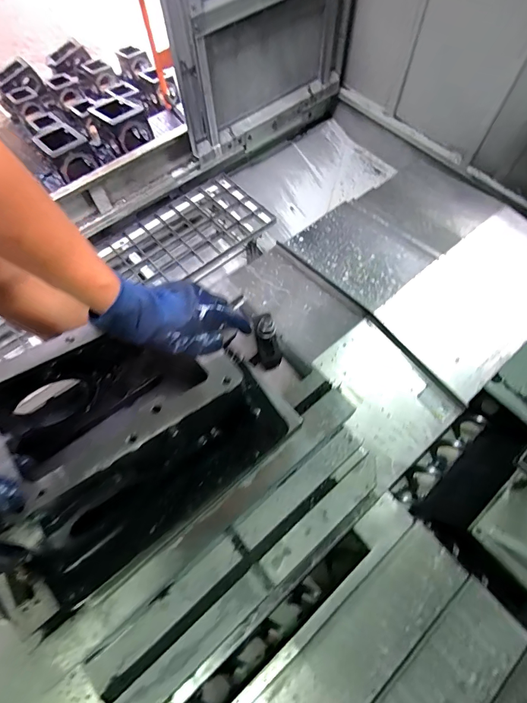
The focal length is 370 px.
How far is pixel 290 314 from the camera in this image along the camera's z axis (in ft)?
3.52

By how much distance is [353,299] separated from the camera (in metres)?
1.05

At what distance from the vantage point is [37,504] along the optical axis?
0.34 metres

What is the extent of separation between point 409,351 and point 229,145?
3.421 feet

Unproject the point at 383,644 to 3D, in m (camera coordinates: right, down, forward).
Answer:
(0.300, 0.730, 0.944)

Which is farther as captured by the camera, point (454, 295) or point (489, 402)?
point (489, 402)

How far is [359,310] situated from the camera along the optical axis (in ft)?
3.35

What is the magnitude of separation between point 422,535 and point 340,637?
0.34 metres

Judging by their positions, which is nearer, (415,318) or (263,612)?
(263,612)

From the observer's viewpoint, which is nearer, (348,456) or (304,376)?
(304,376)

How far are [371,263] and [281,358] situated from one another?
1.928 ft

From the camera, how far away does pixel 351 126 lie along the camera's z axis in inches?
65.24

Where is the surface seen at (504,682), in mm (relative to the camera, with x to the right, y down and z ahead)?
(580, 797, 912)

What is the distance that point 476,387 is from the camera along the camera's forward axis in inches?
38.54

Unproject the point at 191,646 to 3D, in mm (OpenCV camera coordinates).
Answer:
(-120, 490, 631)

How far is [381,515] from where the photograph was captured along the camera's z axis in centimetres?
108.1

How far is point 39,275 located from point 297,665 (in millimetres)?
1079

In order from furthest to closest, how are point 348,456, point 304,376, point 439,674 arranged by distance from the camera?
point 439,674, point 348,456, point 304,376

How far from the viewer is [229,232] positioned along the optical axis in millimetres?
1369

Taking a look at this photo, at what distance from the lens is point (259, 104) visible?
4.609ft

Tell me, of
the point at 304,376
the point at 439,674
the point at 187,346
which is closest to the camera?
the point at 187,346

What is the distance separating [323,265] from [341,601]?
0.93 metres

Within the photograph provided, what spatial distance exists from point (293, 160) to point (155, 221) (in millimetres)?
745
